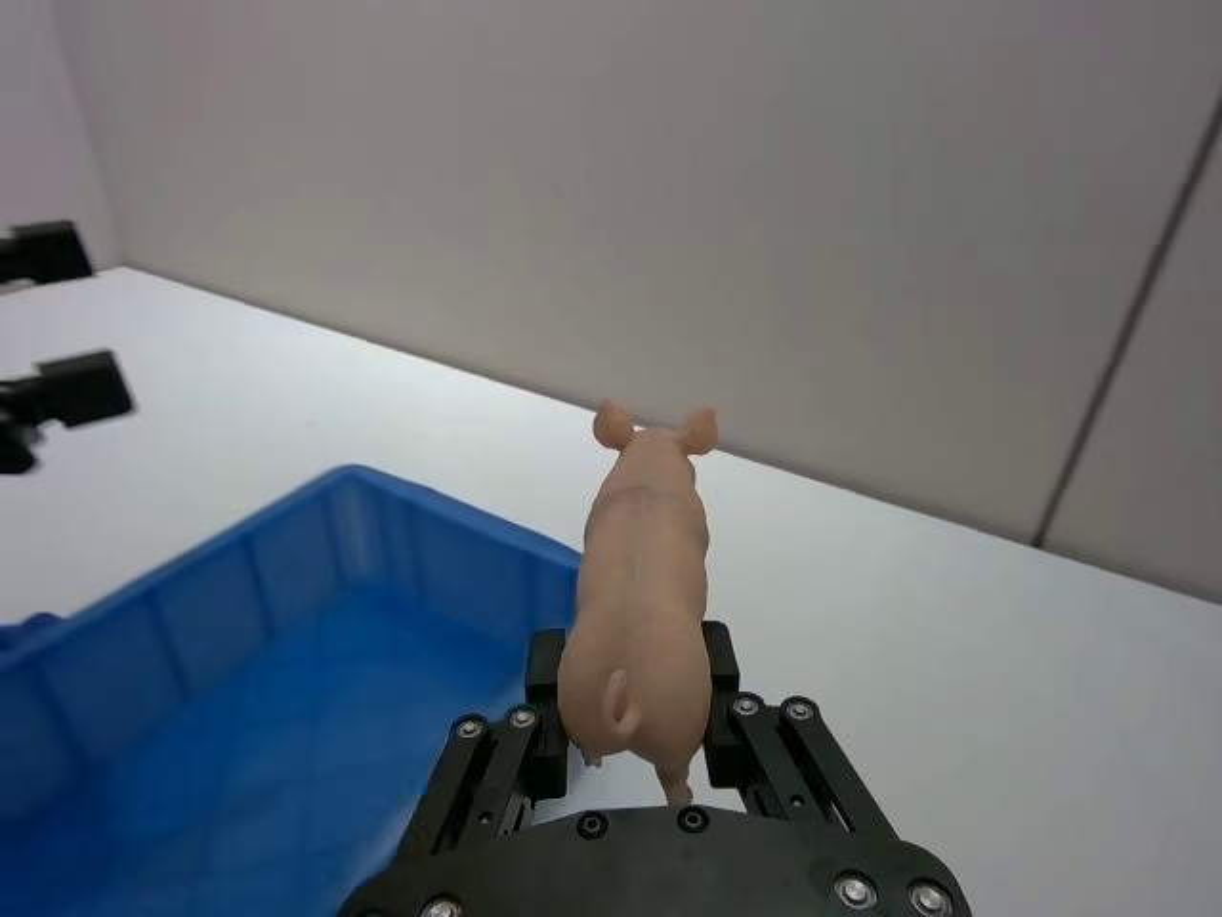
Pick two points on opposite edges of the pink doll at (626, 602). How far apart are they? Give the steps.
Physical span ≈ 2.6 cm
Edge pixels: (577, 599), (705, 609)
Span in the image = √((705 − 577)² + (609 − 599)²) = 128 px
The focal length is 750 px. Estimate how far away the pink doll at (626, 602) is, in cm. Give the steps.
Depth = focal length × physical span / span in the image = 750 × 2.6 / 128 = 15.2 cm
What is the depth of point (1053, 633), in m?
0.41
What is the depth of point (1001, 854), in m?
0.30
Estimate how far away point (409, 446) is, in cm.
55.8
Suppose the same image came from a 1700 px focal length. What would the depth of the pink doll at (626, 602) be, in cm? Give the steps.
Depth = focal length × physical span / span in the image = 1700 × 2.6 / 128 = 34.5 cm
